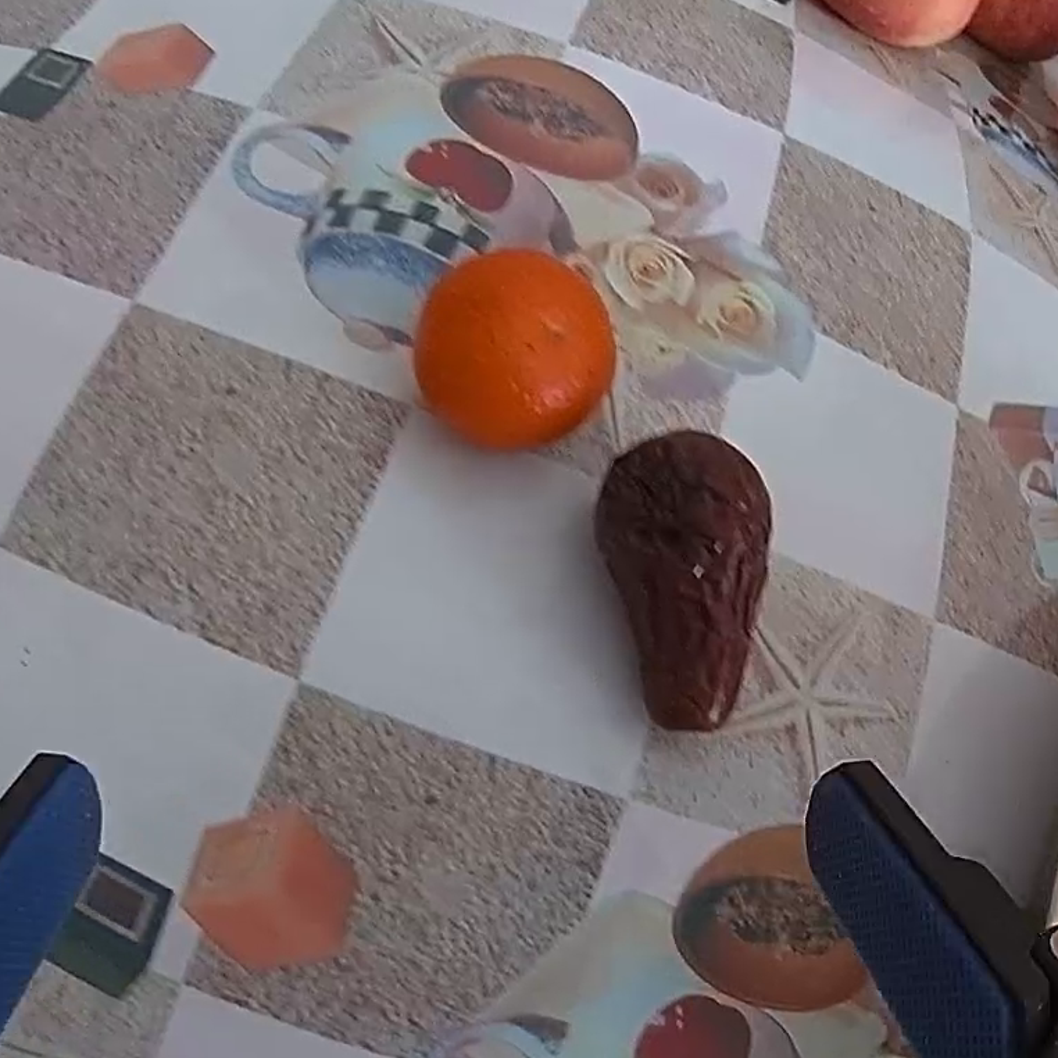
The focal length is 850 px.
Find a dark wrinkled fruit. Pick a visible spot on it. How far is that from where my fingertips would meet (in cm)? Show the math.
Where the fingertips would meet: at (444, 732), depth: about 13.1 cm
Dark wrinkled fruit: at (682, 514), depth: about 14.6 cm
Ahead = object depth - fingertip depth = 14.6 - 13.1 = 1.5 cm
Right of the fingertips: about 4.2 cm
Down from the fingertips: about -3.4 cm
Distance = sqrt(ahead^2 + right^2 + down^2) = sqrt(1.5^2 + 4.2^2 + (-3.4)^2) = 5.6 cm
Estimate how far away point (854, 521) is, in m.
0.181
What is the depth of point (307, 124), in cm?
19.3
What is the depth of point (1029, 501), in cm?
19.1
